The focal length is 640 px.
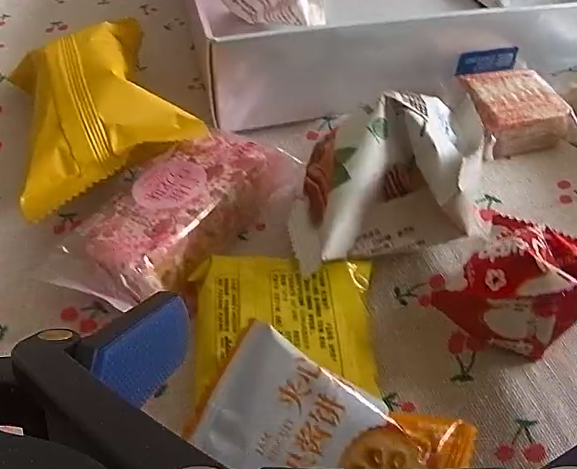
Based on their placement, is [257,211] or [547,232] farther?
[257,211]

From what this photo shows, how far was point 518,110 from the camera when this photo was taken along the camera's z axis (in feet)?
0.806

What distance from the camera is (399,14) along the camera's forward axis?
33.6cm

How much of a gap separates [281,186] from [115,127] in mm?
67

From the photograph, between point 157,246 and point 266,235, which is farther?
point 266,235

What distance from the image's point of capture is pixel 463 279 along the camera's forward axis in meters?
0.178

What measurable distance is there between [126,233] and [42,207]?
36 mm

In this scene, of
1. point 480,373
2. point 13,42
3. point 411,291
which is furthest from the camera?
point 13,42

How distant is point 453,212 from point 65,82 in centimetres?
15.3

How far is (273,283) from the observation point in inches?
7.74

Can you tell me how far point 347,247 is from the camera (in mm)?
198

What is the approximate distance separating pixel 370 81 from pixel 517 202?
0.267 ft

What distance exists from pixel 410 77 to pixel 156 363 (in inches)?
7.41

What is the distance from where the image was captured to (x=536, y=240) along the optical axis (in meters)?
0.187

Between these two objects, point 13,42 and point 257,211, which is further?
point 13,42

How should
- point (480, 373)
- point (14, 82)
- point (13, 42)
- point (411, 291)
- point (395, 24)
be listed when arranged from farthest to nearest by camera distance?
point (13, 42) → point (14, 82) → point (395, 24) → point (411, 291) → point (480, 373)

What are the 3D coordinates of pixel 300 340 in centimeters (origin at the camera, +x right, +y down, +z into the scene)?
(0.3, 3.0, 18.1)

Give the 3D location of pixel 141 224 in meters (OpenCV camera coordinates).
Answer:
(-0.049, -0.002, 0.208)

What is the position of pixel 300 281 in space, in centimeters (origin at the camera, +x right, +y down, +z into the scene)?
(0.4, 1.5, 19.7)

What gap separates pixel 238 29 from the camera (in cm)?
32.1

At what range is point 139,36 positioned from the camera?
0.299 meters

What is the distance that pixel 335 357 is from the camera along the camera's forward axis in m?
0.178

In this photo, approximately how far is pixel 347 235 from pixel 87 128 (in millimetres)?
103
